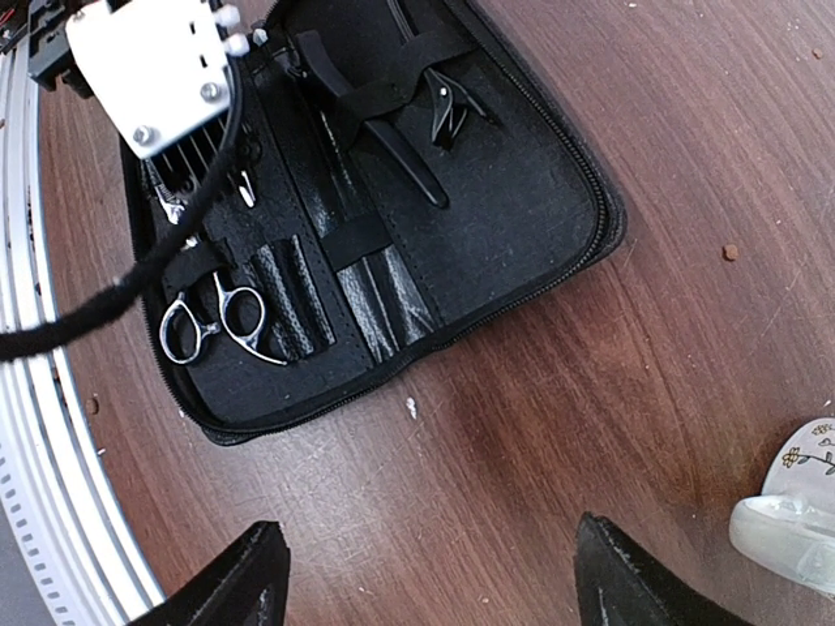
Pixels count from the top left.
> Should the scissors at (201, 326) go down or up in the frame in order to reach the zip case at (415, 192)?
up
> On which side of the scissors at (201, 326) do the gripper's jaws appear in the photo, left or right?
right
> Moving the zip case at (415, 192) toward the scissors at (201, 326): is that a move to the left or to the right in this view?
left
